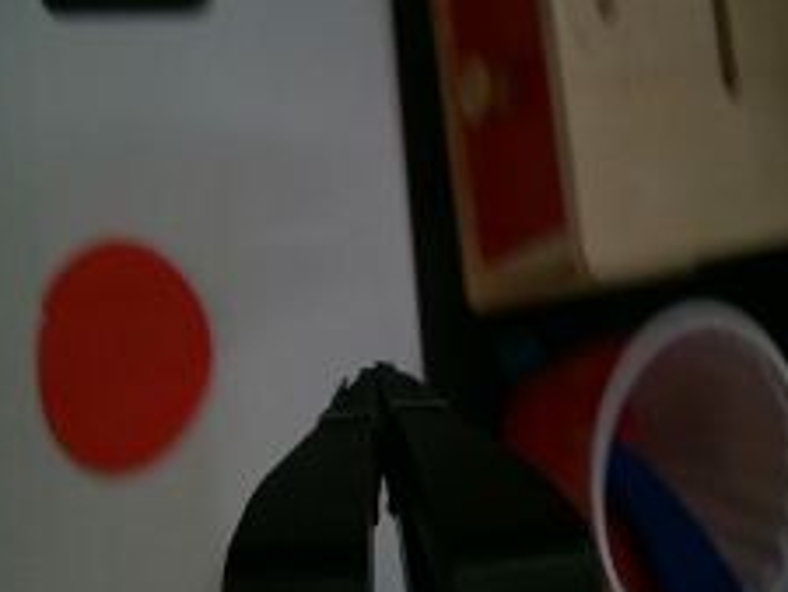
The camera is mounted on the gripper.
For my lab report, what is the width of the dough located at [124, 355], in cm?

7.8 centimetres

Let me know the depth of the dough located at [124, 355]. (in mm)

260 millimetres

